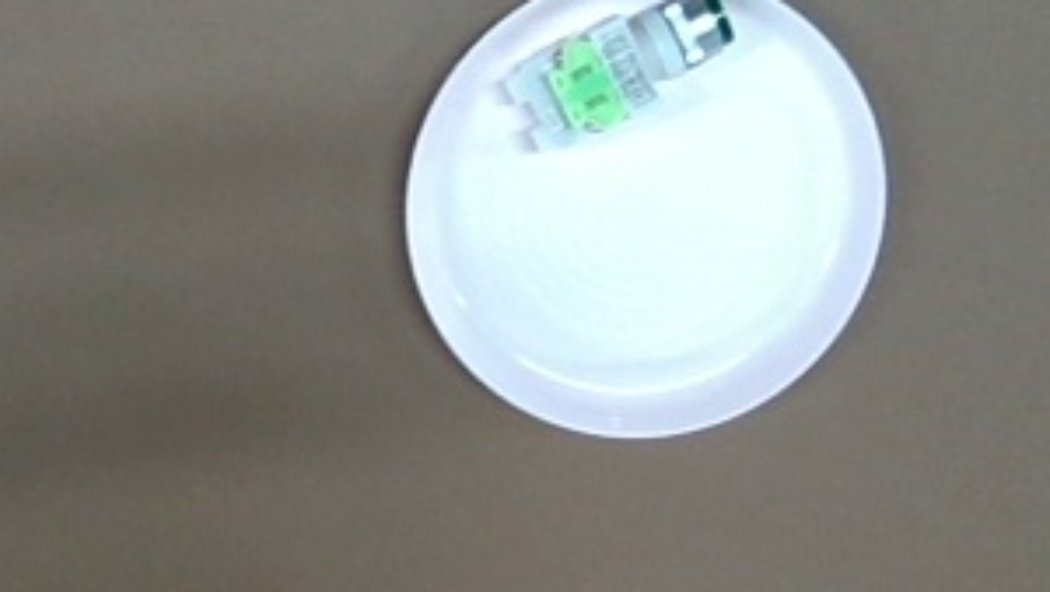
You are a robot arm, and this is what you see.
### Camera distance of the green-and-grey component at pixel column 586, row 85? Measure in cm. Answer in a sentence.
Looking through the camera, the green-and-grey component at pixel column 586, row 85 is about 49.8 cm away.

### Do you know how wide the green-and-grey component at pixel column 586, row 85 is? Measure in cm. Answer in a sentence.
Width-wise, the green-and-grey component at pixel column 586, row 85 comes in at 3.6 cm.

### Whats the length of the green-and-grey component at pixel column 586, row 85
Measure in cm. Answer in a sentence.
The maximum extent of the green-and-grey component at pixel column 586, row 85 is roughly 8.0 cm.

